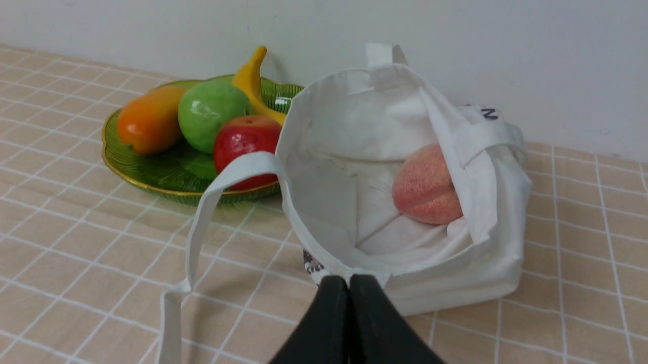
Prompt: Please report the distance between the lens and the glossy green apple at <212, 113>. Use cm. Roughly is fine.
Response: Approximately 48 cm

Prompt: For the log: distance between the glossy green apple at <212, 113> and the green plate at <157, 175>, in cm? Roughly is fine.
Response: Approximately 9 cm

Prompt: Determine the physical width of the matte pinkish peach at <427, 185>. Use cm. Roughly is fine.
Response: Approximately 6 cm

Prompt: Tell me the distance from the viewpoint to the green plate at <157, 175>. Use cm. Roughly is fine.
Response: Approximately 49 cm

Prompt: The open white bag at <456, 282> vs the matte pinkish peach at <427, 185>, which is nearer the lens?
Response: The open white bag

